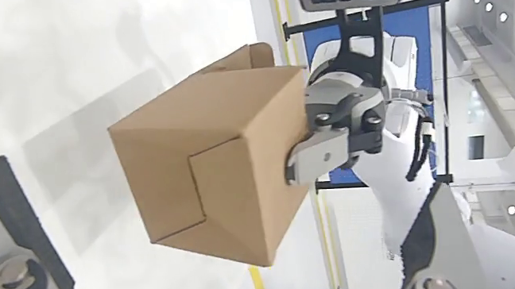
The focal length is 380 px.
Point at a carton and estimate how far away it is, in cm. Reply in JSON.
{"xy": [211, 162], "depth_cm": 18.0}
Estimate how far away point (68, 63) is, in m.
0.269
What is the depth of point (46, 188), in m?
0.248
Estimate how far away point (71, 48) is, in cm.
27.3
